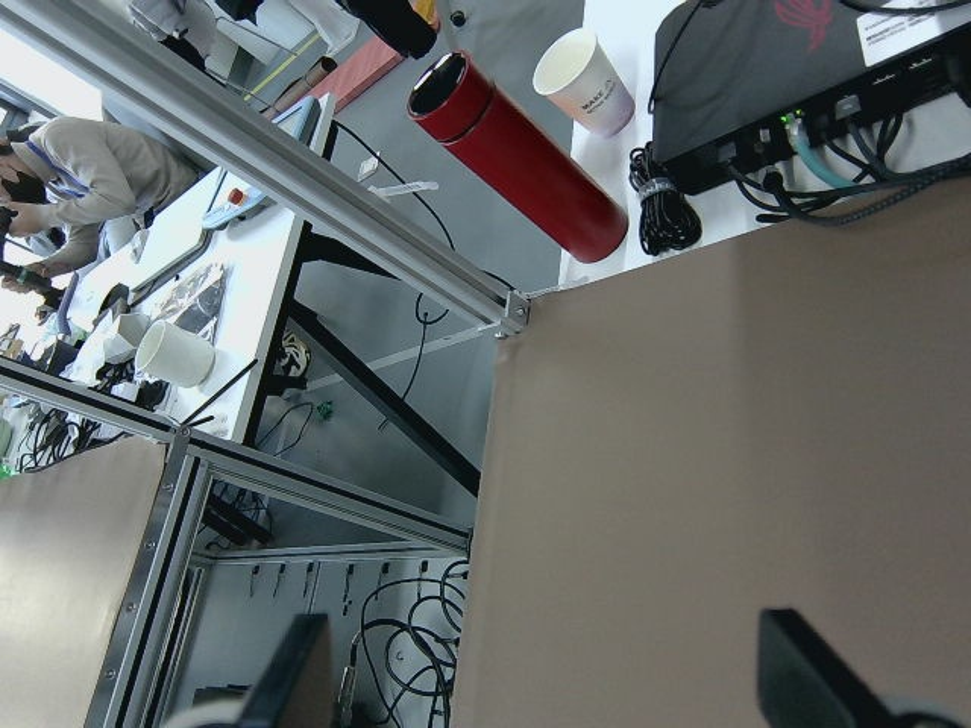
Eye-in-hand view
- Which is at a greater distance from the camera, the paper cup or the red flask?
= paper cup
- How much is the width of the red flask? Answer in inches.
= 2.5
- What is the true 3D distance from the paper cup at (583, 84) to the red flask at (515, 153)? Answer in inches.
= 5.8
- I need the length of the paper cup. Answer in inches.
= 4.2
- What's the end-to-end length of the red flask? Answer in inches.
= 9.0
